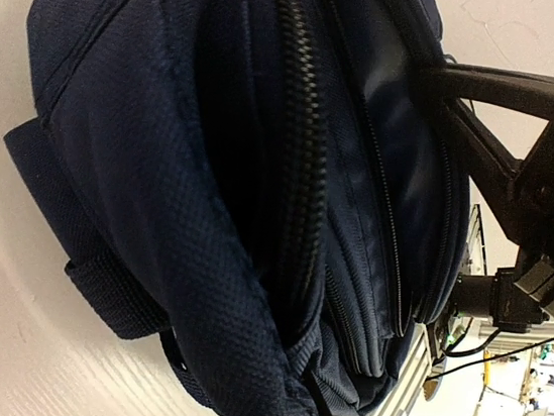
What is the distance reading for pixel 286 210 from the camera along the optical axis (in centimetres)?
7.4

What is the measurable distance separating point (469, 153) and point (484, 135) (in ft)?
0.034

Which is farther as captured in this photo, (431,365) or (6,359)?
(431,365)

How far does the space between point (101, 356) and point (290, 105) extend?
14.0cm

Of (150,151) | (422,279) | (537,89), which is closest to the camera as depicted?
(150,151)

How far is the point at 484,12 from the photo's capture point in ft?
1.275

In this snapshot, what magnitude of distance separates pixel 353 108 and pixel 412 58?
0.038m

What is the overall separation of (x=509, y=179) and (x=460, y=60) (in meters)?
0.450

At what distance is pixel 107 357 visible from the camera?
13.8 centimetres

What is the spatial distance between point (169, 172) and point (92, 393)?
13.1 cm

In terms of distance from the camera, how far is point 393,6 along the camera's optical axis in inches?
4.26

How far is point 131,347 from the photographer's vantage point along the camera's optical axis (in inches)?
5.79

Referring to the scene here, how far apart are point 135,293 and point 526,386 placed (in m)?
3.086

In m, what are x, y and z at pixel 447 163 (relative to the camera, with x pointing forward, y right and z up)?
(0.133, 0.072, 0.019)

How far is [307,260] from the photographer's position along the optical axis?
7.4 centimetres

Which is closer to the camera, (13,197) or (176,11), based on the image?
(176,11)

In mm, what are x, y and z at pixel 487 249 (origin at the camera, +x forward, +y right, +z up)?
(575, 406, -83)

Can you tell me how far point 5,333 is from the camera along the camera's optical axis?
0.105 meters

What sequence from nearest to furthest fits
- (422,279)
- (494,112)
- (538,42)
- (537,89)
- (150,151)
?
(150,151) < (537,89) < (422,279) < (538,42) < (494,112)

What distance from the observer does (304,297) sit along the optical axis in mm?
75

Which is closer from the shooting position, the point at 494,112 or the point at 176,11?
the point at 176,11

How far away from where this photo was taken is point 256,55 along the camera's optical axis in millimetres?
76

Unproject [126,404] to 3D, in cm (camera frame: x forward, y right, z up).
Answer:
(14.1, -7.5, -9.8)
